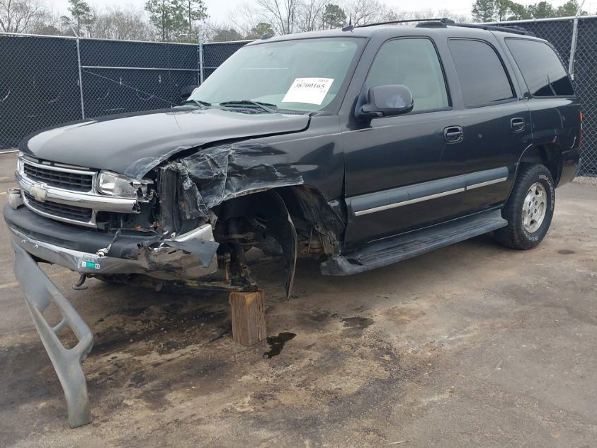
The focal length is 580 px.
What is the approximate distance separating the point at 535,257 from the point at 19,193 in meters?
4.59

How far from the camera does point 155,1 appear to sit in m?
36.6

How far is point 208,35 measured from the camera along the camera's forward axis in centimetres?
2766

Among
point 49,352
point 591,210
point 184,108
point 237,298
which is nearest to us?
point 49,352

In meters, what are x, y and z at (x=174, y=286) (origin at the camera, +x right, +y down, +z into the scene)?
(-0.82, 0.41, 3.85)

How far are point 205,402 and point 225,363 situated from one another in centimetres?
45

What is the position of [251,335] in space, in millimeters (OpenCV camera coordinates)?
(-307, 720, 3780)

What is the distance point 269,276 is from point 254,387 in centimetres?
189

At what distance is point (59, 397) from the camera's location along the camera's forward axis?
3221mm

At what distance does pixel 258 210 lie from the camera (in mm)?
3807

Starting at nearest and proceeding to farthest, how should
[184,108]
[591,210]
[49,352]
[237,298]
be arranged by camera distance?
[49,352], [237,298], [184,108], [591,210]

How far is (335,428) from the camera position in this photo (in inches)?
115

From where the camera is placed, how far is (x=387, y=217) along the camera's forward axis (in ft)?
14.0

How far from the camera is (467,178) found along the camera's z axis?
15.9 ft

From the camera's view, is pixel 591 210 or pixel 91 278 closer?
pixel 91 278

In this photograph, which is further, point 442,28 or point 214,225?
point 442,28

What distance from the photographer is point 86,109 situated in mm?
13528

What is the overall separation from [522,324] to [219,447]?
7.94 ft

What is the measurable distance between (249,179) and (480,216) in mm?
2757

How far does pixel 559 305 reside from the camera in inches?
177

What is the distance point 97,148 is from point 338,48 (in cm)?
200

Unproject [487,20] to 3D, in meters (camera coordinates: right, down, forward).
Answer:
(4.17, -4.47, 12.81)

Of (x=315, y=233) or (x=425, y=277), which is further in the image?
(x=425, y=277)
